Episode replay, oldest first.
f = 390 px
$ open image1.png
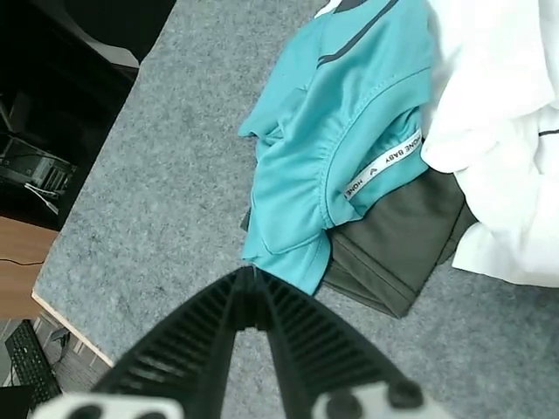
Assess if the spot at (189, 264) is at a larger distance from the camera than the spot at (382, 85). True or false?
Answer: true
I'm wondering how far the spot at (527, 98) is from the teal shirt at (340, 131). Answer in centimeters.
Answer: 10.5 centimeters
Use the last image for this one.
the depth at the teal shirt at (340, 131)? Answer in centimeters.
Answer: 26.0 centimeters
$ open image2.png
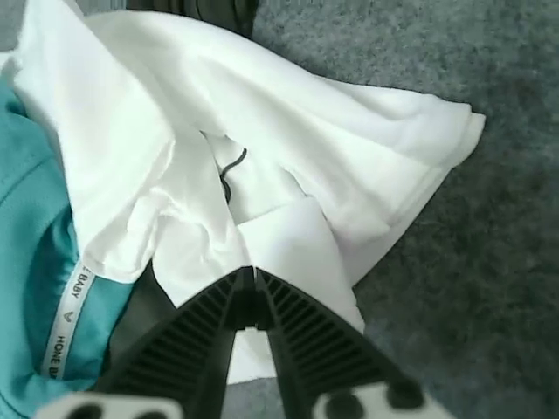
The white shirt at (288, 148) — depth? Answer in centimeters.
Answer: 15.7 centimeters
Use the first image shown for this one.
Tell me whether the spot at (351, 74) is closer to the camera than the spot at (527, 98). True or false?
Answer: false
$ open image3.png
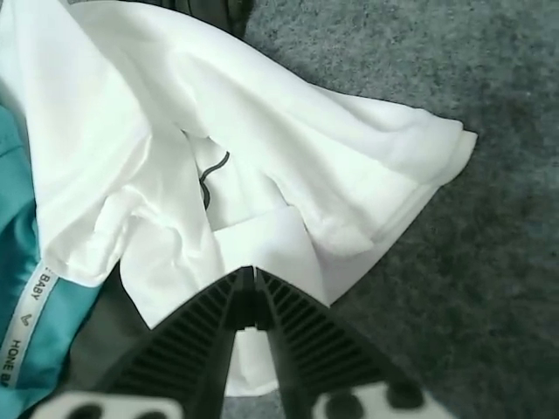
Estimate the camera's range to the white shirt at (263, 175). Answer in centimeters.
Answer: 15.0 centimeters
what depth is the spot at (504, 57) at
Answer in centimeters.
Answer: 16.5 centimeters
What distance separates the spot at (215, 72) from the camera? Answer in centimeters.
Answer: 16.6 centimeters
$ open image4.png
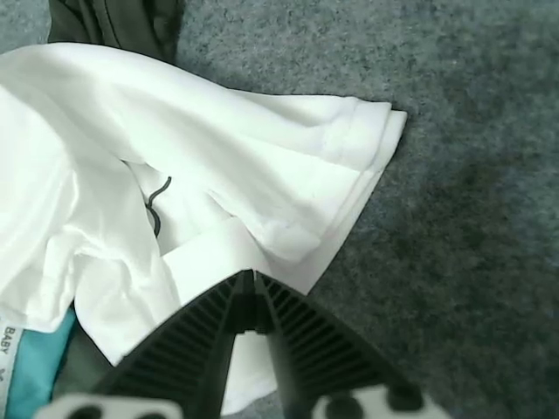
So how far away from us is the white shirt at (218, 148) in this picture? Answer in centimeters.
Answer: 15.8 centimeters
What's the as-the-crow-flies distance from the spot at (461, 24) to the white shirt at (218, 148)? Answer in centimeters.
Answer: 10.9 centimeters
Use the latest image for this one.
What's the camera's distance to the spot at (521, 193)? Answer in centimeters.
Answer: 13.9 centimeters
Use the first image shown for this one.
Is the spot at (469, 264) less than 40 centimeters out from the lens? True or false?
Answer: true
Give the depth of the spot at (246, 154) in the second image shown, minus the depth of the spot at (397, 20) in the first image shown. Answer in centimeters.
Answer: -6.1 centimeters
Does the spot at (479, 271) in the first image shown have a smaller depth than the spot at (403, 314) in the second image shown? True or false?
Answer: false
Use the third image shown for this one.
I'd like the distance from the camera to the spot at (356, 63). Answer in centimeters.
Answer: 18.5 centimeters
